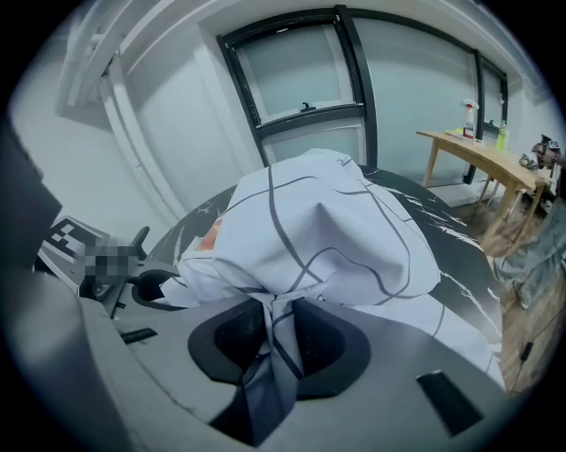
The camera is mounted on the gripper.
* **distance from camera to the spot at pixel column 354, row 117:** 786 millimeters
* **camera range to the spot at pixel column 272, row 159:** 1089 millimeters
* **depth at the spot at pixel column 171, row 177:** 859 millimeters
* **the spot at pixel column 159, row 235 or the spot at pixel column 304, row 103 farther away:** the spot at pixel column 159, row 235
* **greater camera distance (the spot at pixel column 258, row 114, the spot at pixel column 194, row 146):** the spot at pixel column 258, row 114
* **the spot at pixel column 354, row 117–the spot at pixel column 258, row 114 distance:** 739 millimeters
